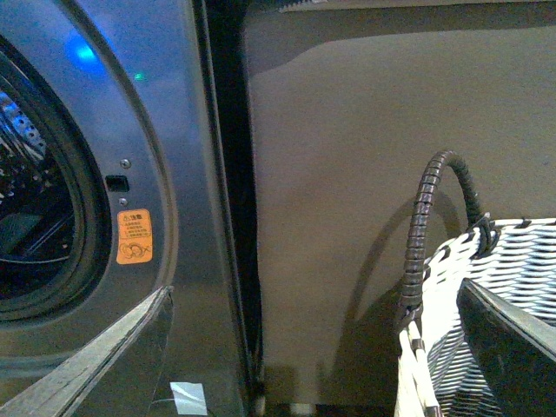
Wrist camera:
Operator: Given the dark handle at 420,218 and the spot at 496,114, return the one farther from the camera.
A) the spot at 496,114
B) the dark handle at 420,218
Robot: A
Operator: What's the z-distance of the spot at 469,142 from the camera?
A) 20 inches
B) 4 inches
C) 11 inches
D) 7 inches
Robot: C
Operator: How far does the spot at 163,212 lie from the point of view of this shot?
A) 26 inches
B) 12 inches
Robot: B
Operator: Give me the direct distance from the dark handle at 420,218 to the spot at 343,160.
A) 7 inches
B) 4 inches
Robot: B
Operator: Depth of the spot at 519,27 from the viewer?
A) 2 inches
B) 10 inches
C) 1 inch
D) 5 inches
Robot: B
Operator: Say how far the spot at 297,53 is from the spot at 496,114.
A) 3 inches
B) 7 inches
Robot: B
